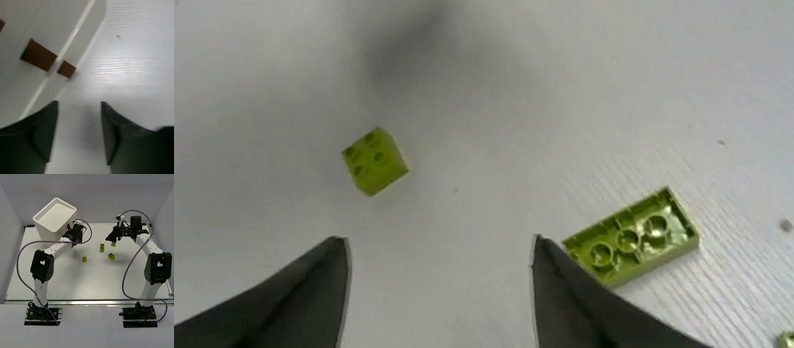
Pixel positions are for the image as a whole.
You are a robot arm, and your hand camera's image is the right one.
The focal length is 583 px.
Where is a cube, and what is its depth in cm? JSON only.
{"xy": [376, 158], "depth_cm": 38.0}
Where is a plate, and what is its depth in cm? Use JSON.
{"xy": [632, 237], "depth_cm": 31.1}
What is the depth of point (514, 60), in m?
0.39
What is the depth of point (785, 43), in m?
0.33
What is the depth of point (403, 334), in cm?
35.6
